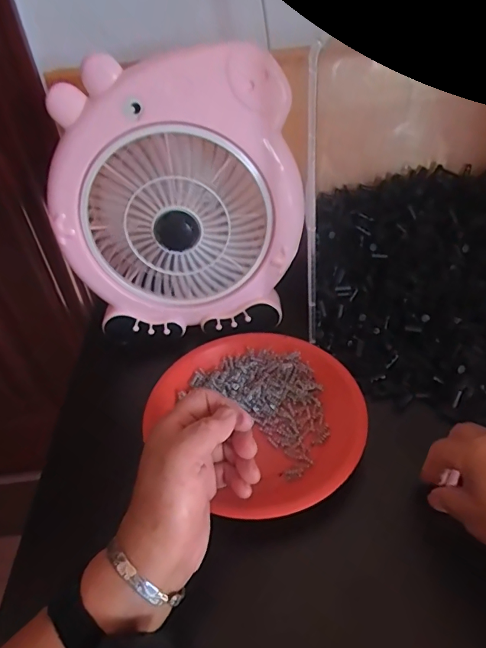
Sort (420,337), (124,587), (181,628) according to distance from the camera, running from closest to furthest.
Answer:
(124,587)
(181,628)
(420,337)

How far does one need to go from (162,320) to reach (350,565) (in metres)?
0.306

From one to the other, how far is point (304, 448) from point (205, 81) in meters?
0.324

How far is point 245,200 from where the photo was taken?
432 millimetres

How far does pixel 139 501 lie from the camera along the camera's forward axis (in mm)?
270

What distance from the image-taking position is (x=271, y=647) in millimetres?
394

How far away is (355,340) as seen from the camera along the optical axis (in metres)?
0.475

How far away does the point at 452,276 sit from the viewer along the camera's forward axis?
48.8 cm

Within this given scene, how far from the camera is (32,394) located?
1.205m

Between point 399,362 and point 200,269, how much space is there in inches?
8.81

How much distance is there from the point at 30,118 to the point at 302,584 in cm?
52.3

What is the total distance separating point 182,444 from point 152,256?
0.243 meters

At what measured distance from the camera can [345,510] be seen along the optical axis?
424 mm

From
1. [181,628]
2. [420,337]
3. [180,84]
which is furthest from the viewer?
[420,337]

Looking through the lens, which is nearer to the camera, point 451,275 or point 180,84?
point 180,84

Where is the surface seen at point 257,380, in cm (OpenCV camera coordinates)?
(1.5, 5.7, 45.9)

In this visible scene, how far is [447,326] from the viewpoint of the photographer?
0.464 m

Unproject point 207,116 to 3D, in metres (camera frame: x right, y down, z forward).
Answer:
(-0.031, -0.178, 0.389)

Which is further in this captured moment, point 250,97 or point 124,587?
point 250,97

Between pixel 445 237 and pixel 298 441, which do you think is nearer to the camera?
pixel 298 441

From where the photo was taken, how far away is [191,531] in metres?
0.272

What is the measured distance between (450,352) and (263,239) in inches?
8.49

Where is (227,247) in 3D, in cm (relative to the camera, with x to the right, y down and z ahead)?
(-1.5, -7.7, 45.5)
